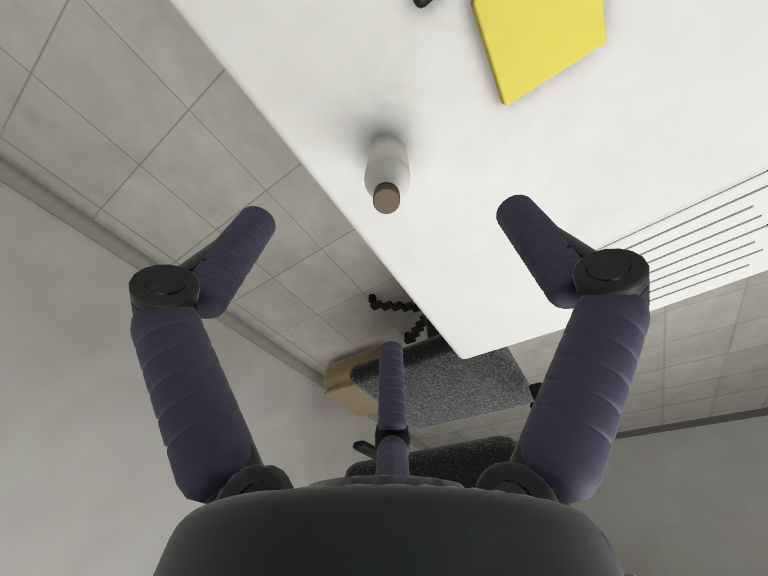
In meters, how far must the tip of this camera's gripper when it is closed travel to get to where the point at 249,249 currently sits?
0.060

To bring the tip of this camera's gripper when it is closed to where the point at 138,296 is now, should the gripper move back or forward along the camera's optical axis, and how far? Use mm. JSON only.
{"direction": "back", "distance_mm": 67}

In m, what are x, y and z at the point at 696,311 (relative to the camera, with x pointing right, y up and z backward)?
(1.804, -0.136, -1.601)

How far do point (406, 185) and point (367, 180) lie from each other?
0.041 m

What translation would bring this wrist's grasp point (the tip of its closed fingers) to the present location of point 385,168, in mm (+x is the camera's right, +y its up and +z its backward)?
(0, 111, -146)

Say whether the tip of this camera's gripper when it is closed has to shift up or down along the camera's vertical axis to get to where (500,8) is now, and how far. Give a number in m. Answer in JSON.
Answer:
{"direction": "up", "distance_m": 0.253}

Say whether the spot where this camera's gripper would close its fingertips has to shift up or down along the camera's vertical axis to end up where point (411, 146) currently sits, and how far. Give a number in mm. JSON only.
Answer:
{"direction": "up", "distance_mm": 174}

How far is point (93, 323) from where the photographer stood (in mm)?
1150

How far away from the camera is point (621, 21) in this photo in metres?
0.275

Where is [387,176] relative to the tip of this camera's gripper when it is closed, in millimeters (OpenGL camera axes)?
(2, 101, -142)

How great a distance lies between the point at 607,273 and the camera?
6.3 cm

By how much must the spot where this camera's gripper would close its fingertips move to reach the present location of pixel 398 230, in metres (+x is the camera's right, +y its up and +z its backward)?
(0.021, 0.083, -0.309)

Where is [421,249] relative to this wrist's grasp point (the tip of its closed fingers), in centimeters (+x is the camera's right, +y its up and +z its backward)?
(6.1, 5.6, -33.2)

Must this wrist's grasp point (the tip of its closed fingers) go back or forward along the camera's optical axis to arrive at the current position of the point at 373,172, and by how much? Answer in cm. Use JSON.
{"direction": "forward", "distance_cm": 15.1}

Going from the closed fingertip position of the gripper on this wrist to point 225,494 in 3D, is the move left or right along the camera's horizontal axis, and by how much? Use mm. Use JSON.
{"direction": "left", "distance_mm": 29}

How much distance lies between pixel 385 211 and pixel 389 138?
12.3 cm

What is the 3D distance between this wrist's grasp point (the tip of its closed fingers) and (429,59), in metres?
0.294

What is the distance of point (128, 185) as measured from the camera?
117.6 cm

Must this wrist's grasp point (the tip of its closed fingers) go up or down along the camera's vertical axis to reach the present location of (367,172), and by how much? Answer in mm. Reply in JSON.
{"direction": "up", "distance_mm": 112}

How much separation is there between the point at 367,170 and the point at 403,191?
43mm
